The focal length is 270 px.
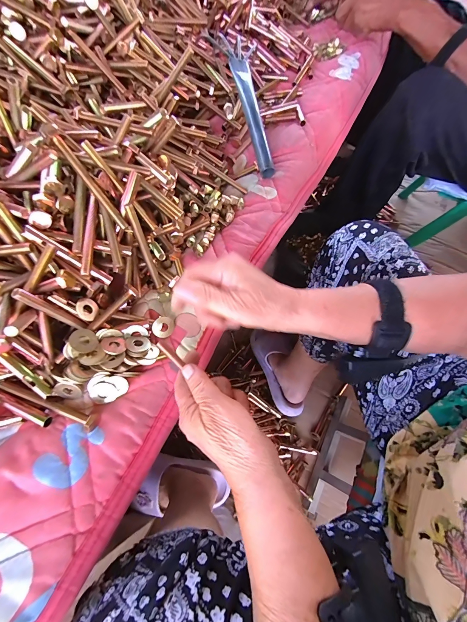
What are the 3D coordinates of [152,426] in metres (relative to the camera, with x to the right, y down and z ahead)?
(-0.083, 0.119, 0.272)

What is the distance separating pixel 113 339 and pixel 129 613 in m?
0.214

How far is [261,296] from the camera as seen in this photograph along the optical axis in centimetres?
23.1

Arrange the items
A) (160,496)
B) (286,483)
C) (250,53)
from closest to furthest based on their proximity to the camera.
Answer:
(286,483) → (160,496) → (250,53)

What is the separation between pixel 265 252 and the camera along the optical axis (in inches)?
14.77

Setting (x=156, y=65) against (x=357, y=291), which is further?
(x=156, y=65)

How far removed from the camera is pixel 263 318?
0.236 meters

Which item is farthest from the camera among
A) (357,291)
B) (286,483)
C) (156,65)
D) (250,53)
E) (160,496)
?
(250,53)

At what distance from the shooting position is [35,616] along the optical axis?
7.82 inches

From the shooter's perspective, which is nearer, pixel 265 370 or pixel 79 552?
pixel 79 552

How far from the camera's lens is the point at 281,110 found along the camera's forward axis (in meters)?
0.494

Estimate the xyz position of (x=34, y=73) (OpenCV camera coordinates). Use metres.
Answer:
(-0.262, -0.311, 0.368)

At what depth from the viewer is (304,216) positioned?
822mm

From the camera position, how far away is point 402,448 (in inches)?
12.16

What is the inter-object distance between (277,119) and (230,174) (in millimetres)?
140

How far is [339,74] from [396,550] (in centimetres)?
79.2

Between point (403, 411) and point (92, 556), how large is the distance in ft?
1.240

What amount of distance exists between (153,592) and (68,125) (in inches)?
18.50

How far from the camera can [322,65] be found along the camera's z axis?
23.75 inches

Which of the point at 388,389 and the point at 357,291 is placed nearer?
the point at 357,291

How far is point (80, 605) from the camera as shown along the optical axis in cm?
22.6

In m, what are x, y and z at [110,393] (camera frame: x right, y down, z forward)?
(-0.129, 0.087, 0.281)

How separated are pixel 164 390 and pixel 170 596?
6.29 inches
